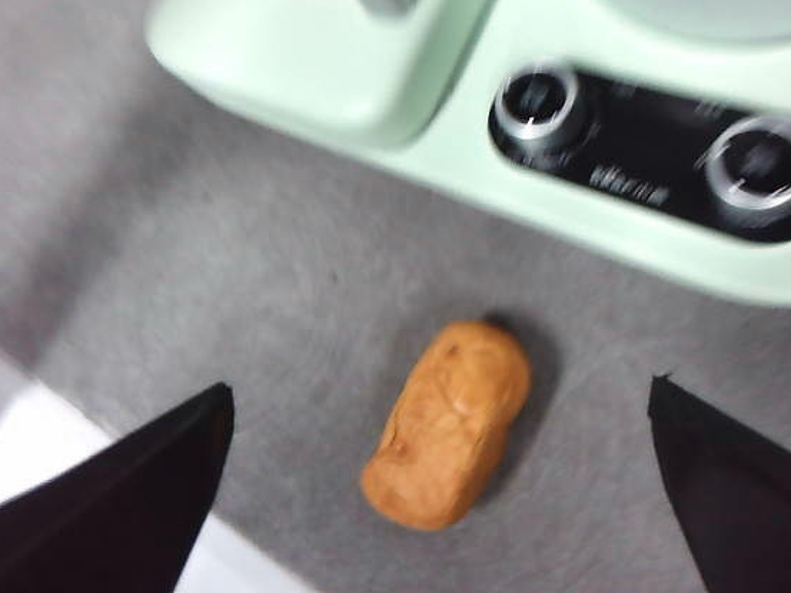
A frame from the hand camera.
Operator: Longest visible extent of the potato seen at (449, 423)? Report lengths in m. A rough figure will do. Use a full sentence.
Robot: Based on the photo, the length of the potato seen at (449, 423) is estimated at 0.09 metres.
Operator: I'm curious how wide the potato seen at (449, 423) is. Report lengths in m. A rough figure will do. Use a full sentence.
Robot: The physical width of the potato seen at (449, 423) comes out to 0.05 metres.
